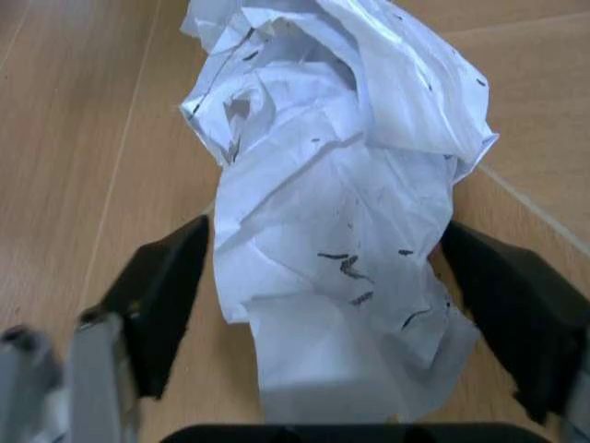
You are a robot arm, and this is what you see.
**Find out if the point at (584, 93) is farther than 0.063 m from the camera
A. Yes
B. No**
A

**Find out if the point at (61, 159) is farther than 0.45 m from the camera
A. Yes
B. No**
B

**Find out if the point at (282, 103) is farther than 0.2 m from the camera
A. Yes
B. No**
B

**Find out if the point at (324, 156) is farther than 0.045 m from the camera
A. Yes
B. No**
A

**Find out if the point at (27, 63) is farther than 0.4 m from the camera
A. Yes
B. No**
B

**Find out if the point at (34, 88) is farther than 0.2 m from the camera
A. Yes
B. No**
A

